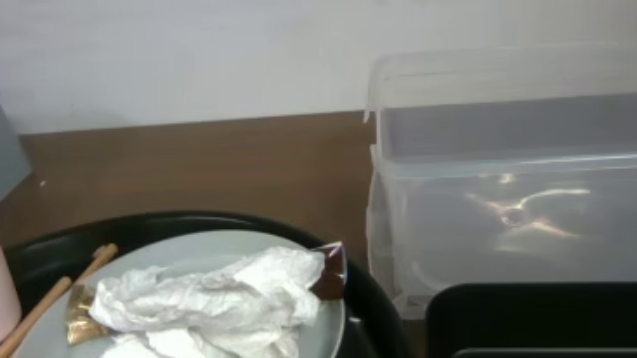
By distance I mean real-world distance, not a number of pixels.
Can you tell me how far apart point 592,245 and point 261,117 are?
0.409 m

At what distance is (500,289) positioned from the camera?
0.297m

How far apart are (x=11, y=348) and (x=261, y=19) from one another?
38.1cm

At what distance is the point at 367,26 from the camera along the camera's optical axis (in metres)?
0.585

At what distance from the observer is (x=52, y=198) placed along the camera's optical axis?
1.759 ft

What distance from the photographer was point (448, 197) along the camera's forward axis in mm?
297

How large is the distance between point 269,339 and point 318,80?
37.7 cm

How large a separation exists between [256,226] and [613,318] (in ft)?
0.785

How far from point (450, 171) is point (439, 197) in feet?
0.061

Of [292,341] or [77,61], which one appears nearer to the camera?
[292,341]

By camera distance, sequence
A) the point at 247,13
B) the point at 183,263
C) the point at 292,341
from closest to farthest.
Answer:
the point at 292,341, the point at 183,263, the point at 247,13

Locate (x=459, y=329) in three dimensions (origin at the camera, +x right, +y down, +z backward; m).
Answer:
(0.079, 0.084, -0.306)

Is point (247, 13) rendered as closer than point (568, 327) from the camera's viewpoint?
No

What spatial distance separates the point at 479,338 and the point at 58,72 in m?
0.540

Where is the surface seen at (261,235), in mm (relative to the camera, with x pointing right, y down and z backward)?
(-39, 39, -393)

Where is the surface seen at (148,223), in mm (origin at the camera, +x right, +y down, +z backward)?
(-127, 34, -437)

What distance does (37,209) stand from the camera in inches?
20.45

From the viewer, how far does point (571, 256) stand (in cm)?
32.8

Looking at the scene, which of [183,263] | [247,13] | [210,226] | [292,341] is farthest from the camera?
[247,13]

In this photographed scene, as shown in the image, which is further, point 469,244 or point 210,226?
point 210,226

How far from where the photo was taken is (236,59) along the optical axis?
0.616 metres

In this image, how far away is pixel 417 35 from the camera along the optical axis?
584 mm

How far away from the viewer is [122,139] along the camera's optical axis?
0.635 meters
